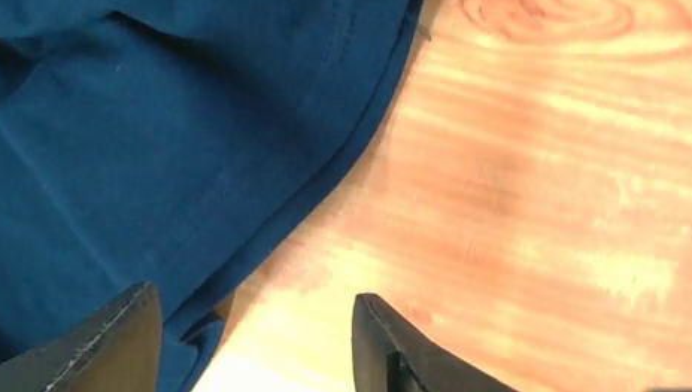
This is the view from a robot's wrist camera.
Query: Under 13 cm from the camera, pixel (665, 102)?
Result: no
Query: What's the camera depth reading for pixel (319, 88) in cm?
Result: ~19.9 cm
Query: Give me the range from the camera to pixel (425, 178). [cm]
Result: ~20.5 cm
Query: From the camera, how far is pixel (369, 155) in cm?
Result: ~20.8 cm
